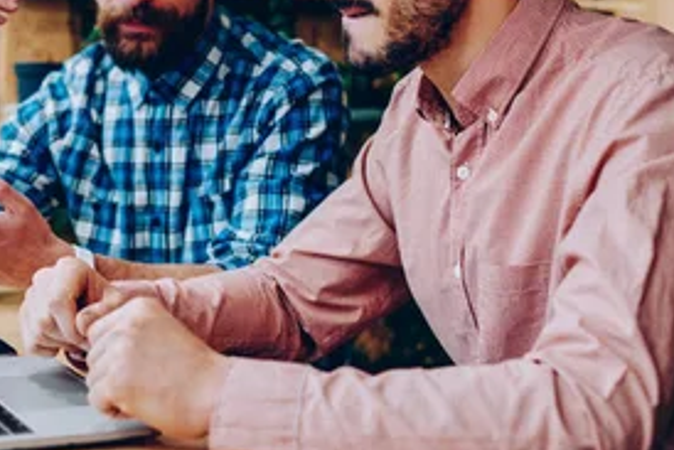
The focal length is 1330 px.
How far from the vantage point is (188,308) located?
59.0 inches

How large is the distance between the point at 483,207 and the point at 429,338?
67.8 inches

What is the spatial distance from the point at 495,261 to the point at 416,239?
6.5 inches

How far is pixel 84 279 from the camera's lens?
1421mm

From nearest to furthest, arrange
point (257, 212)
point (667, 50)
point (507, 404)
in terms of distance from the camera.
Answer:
point (507, 404)
point (667, 50)
point (257, 212)

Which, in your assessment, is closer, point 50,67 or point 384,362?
point 50,67

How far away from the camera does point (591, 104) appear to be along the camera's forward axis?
134cm

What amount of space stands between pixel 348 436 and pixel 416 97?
2.10 ft

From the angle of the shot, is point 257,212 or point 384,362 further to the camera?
point 384,362

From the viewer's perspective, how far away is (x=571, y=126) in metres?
1.36

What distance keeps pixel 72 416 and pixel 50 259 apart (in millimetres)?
630

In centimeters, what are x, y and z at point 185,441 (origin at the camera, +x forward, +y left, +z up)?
(117, 13, -19)

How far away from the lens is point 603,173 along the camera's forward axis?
4.06 ft

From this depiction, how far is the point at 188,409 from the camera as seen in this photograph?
43.5 inches

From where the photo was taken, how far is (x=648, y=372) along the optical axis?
108 cm

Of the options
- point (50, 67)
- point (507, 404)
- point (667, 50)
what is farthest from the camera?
point (50, 67)

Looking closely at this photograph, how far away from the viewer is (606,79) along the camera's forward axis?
1336 millimetres

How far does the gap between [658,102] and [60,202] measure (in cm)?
138

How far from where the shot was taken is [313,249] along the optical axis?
1666 mm

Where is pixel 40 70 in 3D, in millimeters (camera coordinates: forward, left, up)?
(2632, 596, 310)

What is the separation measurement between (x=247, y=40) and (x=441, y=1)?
751mm

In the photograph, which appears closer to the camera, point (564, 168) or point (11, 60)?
point (564, 168)

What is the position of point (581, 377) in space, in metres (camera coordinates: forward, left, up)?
(1.07, -0.19, -0.12)
